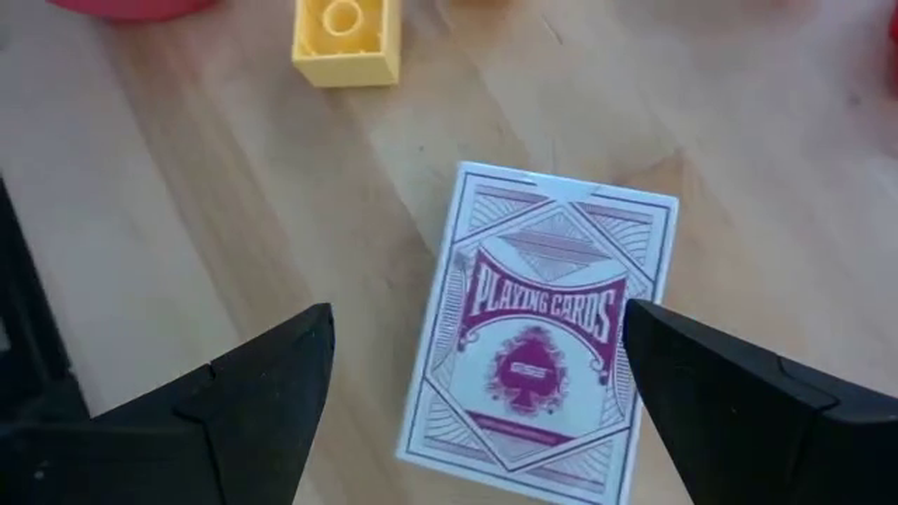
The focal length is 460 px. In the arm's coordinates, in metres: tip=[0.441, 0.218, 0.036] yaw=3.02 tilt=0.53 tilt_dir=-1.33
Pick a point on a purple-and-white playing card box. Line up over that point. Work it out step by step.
Purple-and-white playing card box: pixel (540, 330)
Spot straight below the gripper: (500, 324)
Gap right in the image ≈ 0.011 m
Gap up in the image ≈ -0.002 m
Image right, in the arm's axes = (cos(yaw), sin(yaw)) = (cos(3.02), sin(3.02)) = (-0.993, 0.121)
Image up, in the arm's axes = (-sin(yaw), cos(yaw)) = (-0.121, -0.993)
Move = gap right · image right + gap up · image up = 0.011 · (-0.993, 0.121) + (-0.002) · (-0.121, -0.993) = (-0.011, 0.003) m
Goal = tip + move = (0.441, 0.218) + (-0.011, 0.003) = (0.430, 0.221) m
Length of the move = √((-0.011)² + 0.003²) = 0.011 m
Lined up before the move (within 0.02 m)? 0.011 < 0.02, so yes
